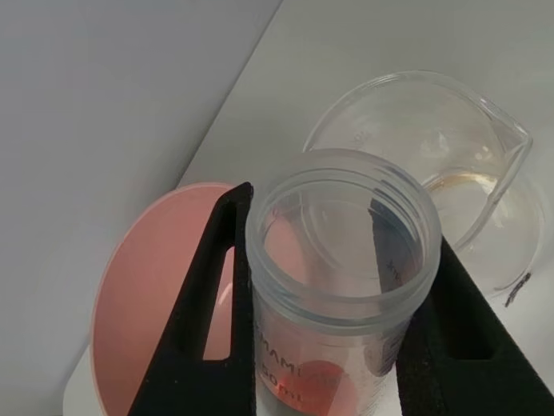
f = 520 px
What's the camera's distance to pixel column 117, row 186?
roughly 14.6 inches
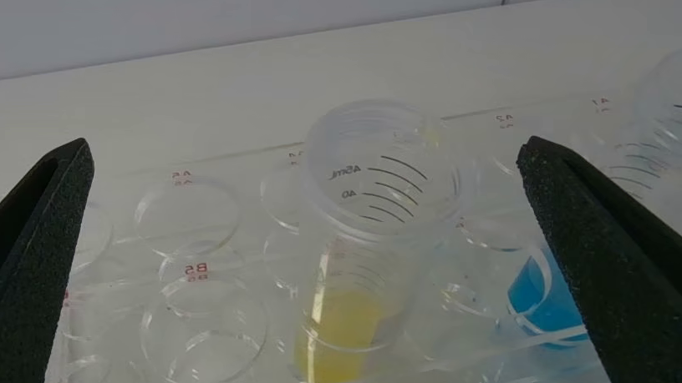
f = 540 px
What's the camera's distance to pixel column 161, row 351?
roughly 7.8 inches
